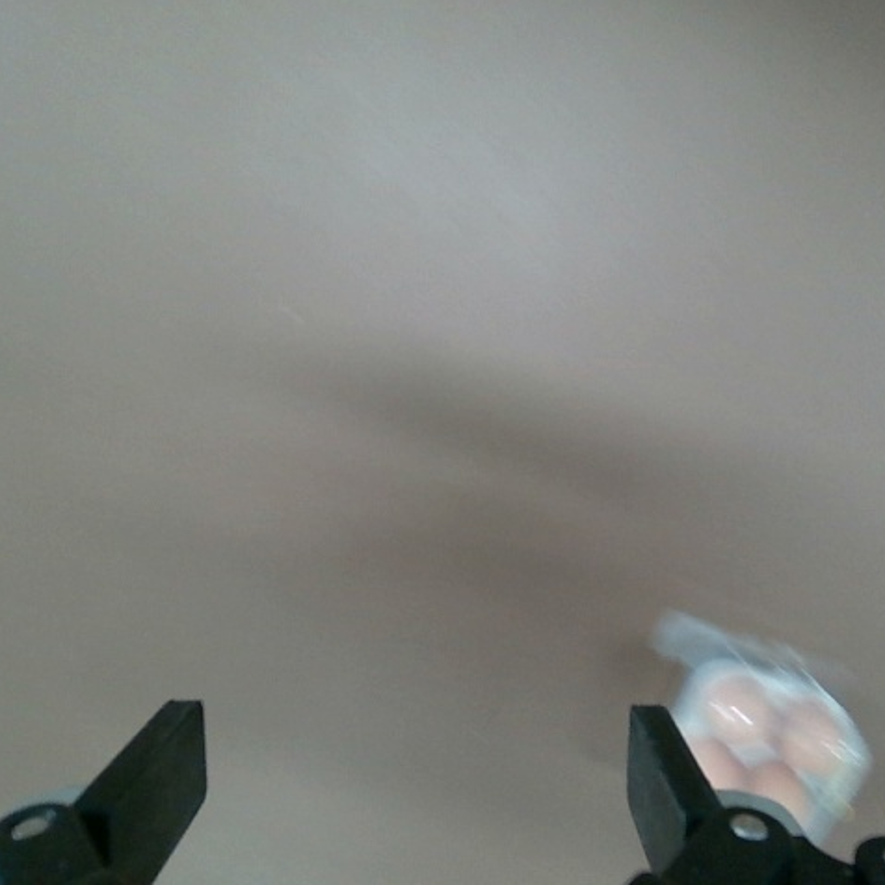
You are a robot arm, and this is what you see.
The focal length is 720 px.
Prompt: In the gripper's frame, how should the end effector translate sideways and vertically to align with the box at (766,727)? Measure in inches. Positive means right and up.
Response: 7.7, -5.2

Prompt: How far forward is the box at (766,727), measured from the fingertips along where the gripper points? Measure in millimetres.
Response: 263

